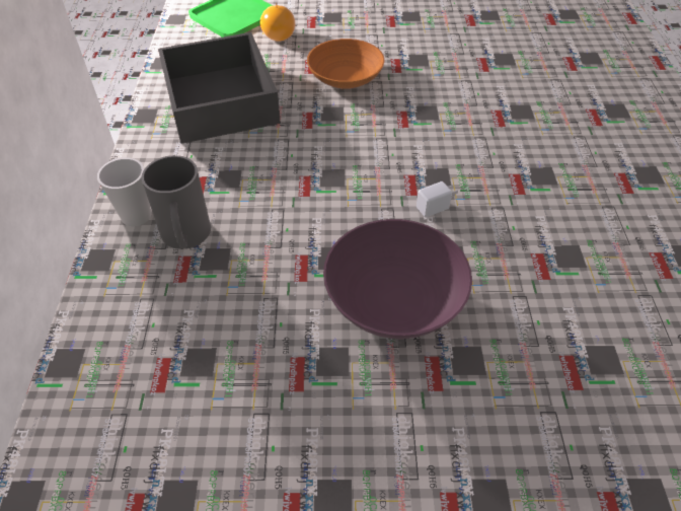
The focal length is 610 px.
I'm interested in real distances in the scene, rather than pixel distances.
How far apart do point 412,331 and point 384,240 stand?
0.141 m

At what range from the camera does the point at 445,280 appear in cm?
81.6

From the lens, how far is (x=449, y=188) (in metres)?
0.928

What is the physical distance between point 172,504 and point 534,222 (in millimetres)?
625

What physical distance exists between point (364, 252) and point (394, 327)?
11.8 cm

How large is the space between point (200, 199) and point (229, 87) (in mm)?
376

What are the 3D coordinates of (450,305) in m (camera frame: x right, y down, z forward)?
(0.141, 0.064, 0.784)

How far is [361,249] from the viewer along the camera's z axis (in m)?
0.840

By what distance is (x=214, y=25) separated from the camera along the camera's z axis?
1.262 metres

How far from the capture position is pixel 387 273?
84.5 cm

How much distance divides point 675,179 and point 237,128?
720 millimetres

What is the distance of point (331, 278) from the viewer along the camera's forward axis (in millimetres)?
794

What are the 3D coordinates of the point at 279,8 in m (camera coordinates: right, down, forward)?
(-0.121, -0.488, 1.201)

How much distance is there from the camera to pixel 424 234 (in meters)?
0.835

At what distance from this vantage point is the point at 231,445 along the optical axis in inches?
27.16

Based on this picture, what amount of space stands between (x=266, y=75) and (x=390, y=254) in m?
0.419

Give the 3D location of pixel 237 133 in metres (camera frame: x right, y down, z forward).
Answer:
(-0.178, -0.212, 1.052)

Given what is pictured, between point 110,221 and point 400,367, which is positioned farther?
point 110,221

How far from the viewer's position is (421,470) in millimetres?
672
